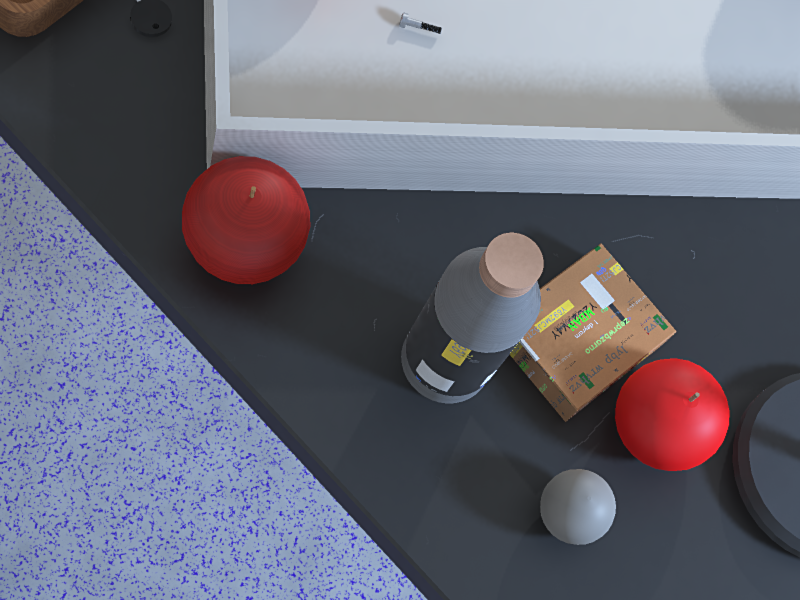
how far away is point (644, 334) from the bolt near (418, 24)
Roughly is fine.

About 25cm

Please identify which of the ball near (578, 506) and the bolt near (418, 24) is nearest the camera.

The ball

Find the distance between the box near (589, 332) and the bottle near (474, 318). Roughly is fine.

About 14cm

